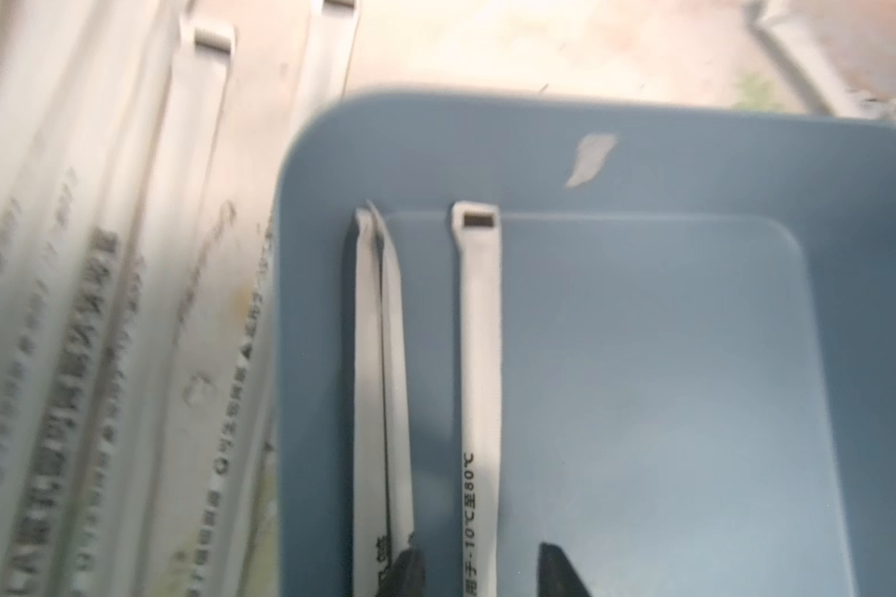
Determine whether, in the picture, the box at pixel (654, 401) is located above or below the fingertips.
Above.
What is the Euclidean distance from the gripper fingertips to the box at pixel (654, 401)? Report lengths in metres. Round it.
About 0.07 m.
